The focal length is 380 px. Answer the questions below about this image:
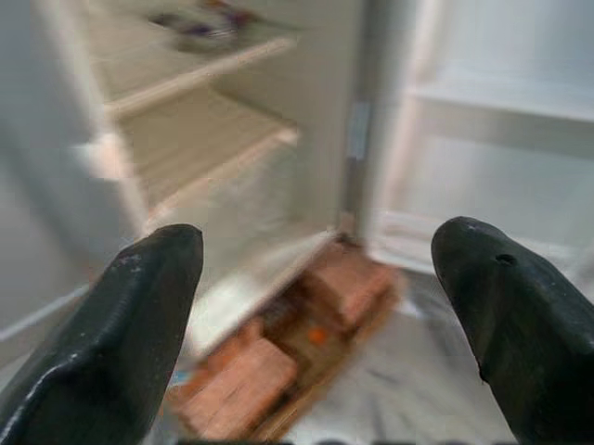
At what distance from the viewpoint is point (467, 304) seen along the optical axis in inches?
3.35

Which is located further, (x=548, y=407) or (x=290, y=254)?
(x=290, y=254)

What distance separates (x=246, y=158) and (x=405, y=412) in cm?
65.2

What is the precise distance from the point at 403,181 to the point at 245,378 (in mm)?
491

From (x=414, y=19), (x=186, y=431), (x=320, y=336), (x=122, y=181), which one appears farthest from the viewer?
(x=320, y=336)

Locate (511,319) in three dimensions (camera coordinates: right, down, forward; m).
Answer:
(0.040, 0.018, 0.070)

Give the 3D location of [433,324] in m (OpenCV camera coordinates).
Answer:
(0.353, 0.271, 0.985)

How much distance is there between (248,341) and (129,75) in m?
0.555

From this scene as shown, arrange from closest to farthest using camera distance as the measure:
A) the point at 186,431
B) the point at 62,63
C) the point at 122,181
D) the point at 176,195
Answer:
the point at 62,63, the point at 122,181, the point at 176,195, the point at 186,431

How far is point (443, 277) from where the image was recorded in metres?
0.098

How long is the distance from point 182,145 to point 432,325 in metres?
0.759

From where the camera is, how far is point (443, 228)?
103mm

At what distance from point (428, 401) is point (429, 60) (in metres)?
0.720

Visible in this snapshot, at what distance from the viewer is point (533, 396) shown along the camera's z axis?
0.065 m

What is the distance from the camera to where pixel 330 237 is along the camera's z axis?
868mm

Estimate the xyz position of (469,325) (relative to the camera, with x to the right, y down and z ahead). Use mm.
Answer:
(38, 24, 84)

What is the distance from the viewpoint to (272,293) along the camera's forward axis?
2.521 feet

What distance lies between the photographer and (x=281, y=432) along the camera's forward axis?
773mm

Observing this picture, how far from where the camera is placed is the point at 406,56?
48.8cm

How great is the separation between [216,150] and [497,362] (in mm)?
624

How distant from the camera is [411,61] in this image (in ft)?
1.582

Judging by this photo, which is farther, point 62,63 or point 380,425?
point 380,425

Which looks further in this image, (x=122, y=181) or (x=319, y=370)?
(x=319, y=370)
